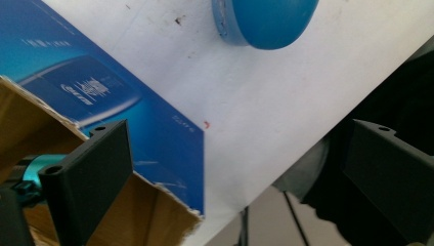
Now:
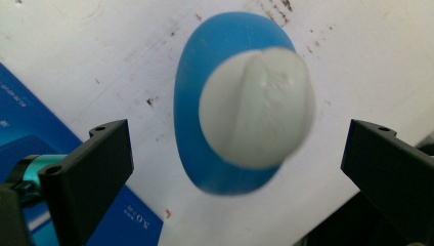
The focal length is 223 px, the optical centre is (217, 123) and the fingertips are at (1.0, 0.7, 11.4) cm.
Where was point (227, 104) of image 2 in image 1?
out of view
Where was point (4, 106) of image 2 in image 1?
[59, 33]
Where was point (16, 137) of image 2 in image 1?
[75, 55]
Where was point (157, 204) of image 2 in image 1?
[196, 117]
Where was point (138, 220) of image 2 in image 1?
[185, 126]
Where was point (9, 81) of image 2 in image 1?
[54, 14]
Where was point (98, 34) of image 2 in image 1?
out of view
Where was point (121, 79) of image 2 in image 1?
[149, 1]
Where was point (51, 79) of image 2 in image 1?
[87, 10]
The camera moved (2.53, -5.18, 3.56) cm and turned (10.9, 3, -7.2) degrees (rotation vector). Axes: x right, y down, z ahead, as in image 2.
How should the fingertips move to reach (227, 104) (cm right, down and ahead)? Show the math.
In image 1: out of view, so can't triangulate
Depth by eye ≈ 11.1 cm
Right of the camera = (x − centre x) × depth / focal length = (227 − 217) × 11.1 / 223 = 0.5 cm
Down from the camera = (y − centre y) × depth / focal length = (104 − 123) × 11.1 / 223 = -0.9 cm
Offset = (right, down, depth) − fingertips = (0.5, -0.9, 11.1) − (1.0, 0.7, 11.4) = (-0.5, -1.6, -0.3) cm
Is that point where the fingertips would close? maybe
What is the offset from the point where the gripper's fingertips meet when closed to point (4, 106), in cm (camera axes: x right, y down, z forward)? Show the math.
In image 1: (59, 33)
Lens distortion: small
With the camera's turn undone = (59, 33) rotated by (-10.9, -3, 7.2) degrees = (62, 58)
Shift in x = 62 − 4 = 58 px
Pixels from centre = 62 − 217 = -155 px
Depth = (focal length × move right − pixels from centre × move ahead) / shift = (223 × 2.53 − (-155) × 3.56) / 58 = (564.19 − (-551.8)) / 58 = 1115.99 / 58 = 19.2 cm
Right of the camera ≈ -18.5 cm
Down from the camera ≈ -1.5 cm
Offset = (right, down, depth) − fingertips = (-18.5, -1.5, 19.2) − (1.0, 0.7, 11.4) = (-19.5, -2.2, 7.8) cm
Is that point where the fingertips would close? no
